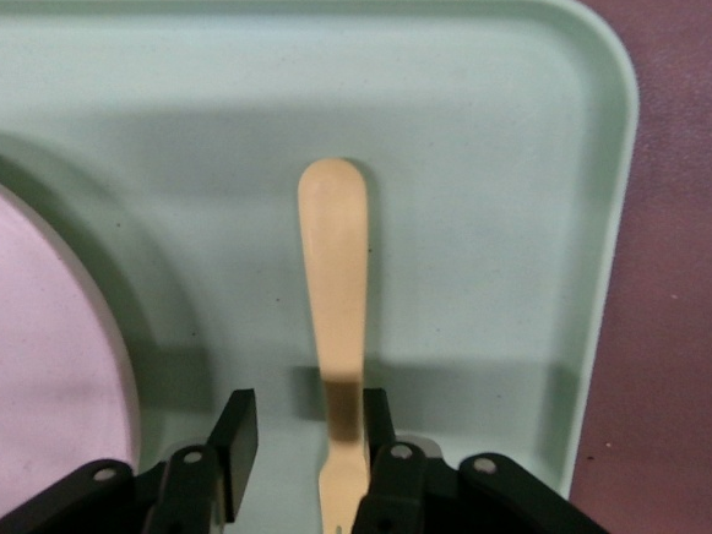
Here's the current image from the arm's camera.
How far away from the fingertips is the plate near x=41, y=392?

roughly 11 cm

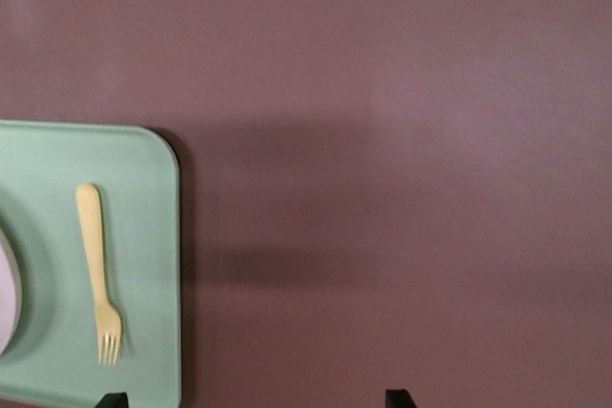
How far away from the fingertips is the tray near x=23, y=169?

roughly 32 cm

